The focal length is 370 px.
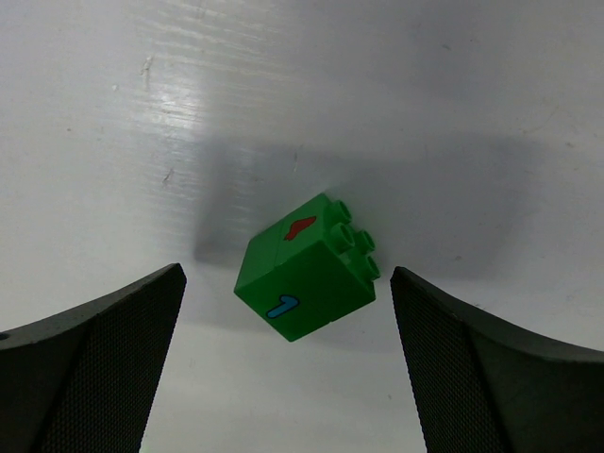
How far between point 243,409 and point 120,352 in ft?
0.456

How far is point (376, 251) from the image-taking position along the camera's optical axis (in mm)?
150

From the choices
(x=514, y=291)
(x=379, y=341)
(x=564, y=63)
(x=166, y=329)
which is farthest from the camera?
(x=379, y=341)

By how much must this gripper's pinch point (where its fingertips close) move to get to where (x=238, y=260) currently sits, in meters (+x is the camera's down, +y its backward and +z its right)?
(-0.004, -0.008, -0.021)

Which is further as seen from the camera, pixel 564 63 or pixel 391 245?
pixel 391 245

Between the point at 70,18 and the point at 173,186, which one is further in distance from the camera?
the point at 173,186

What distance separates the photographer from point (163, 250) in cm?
15.8

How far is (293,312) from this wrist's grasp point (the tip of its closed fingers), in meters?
0.023

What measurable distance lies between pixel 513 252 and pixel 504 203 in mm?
24

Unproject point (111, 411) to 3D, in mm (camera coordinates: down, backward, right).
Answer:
(48, -97, -50)

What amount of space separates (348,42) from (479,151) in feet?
0.187

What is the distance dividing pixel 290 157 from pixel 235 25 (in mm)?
44

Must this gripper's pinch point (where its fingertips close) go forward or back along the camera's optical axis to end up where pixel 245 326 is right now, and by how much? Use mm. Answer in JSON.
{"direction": "forward", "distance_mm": 30}

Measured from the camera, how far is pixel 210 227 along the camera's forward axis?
150 mm

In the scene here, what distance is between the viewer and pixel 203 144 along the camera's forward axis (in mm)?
131

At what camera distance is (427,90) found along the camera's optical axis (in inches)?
4.55

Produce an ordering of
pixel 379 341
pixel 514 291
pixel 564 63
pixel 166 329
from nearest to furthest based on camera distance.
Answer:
pixel 564 63 → pixel 166 329 → pixel 514 291 → pixel 379 341

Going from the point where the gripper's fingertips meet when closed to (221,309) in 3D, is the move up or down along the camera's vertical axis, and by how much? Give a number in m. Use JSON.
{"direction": "down", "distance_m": 0.020}

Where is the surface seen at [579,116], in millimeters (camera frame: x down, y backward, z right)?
(-36, -116, 89)

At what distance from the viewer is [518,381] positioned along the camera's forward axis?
62mm

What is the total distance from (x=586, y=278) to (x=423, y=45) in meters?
0.117

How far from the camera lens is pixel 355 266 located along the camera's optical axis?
0.122 m

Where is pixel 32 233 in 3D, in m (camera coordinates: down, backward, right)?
(0.002, -0.158, -0.116)

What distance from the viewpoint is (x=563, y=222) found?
13.7cm

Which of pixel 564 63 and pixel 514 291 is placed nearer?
pixel 564 63

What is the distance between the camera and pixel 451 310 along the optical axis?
0.097 metres

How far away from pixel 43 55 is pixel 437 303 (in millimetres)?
145
